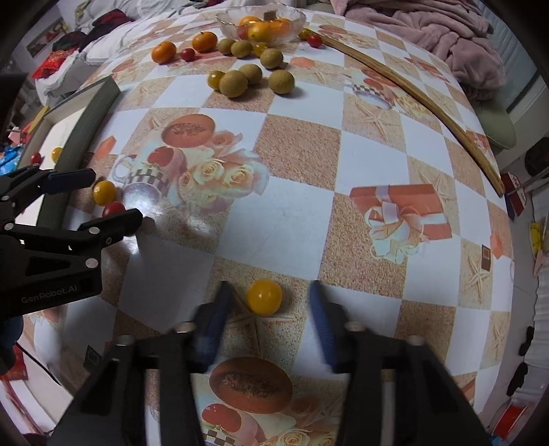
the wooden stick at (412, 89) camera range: 0.17 m
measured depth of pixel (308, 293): 0.12 m
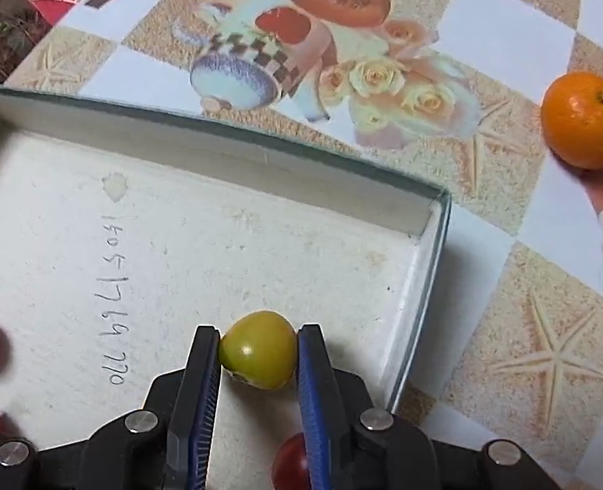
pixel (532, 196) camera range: 0.15 m
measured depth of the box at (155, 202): 0.15 m
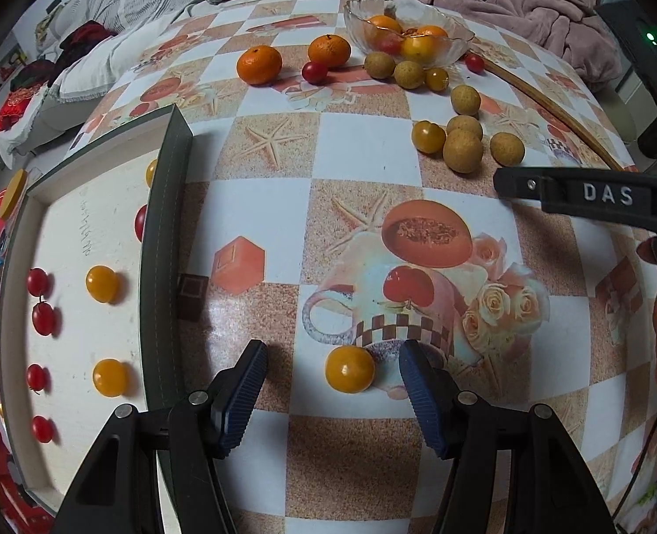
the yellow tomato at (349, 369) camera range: 0.11 m
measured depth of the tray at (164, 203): 0.13 m
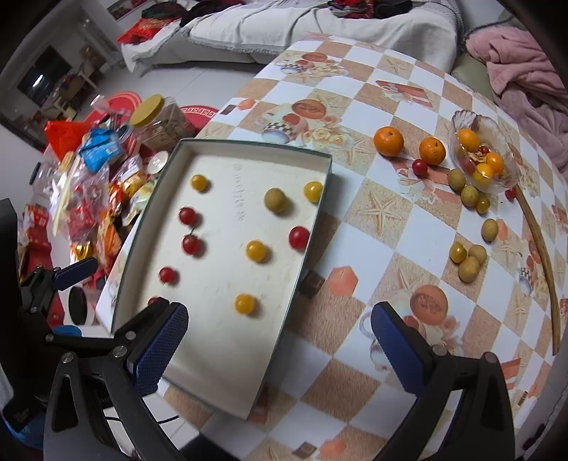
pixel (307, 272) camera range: 0.22 m
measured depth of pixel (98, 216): 0.43 m
